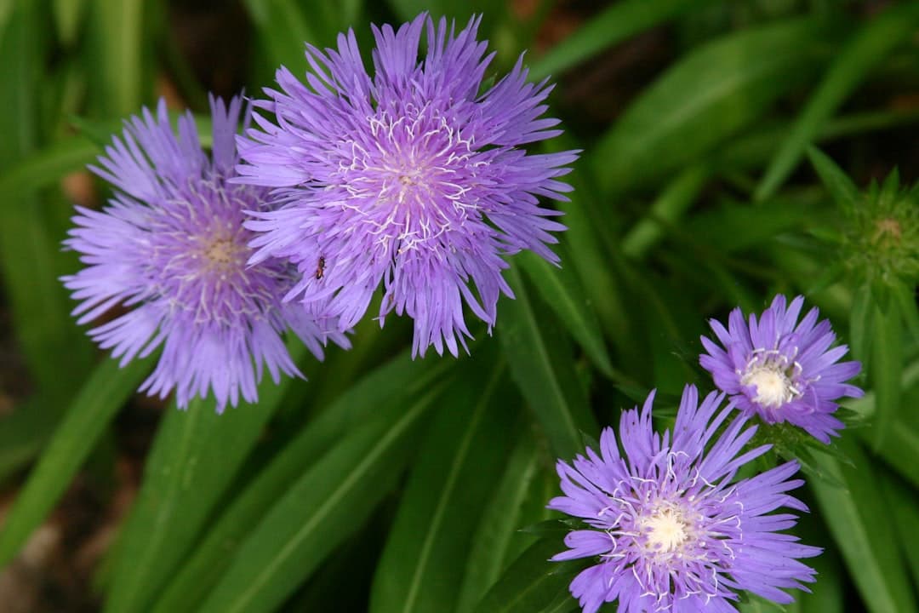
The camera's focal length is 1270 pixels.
Prompt: Wider than 1.1 inches? I mean the white flower center at (770, 385). Yes or no?
Response: no

Prompt: How far is the white flower center at (770, 385) from where the picture was taken? Round it. Reply in plain English.
Response: The distance from the camera to the white flower center at (770, 385) comes out to 11 inches.

